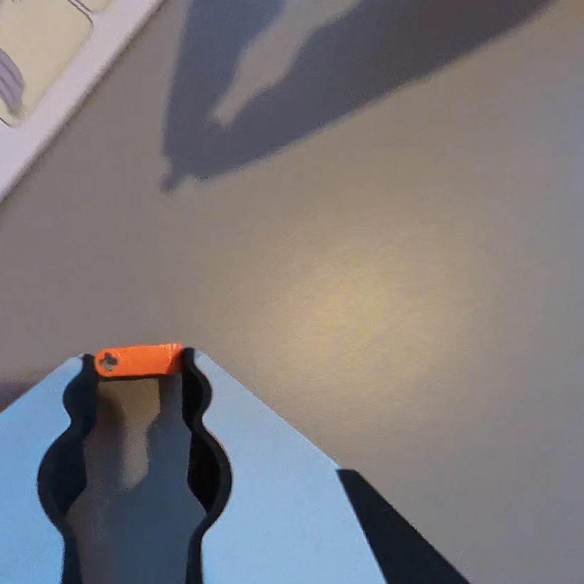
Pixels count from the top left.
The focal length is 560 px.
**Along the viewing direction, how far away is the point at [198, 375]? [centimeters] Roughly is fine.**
That's 12 centimeters.

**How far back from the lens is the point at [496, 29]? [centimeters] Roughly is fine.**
Estimated at 18 centimeters.

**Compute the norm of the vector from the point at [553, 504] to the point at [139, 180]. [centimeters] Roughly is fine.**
That's roughly 14 centimeters.

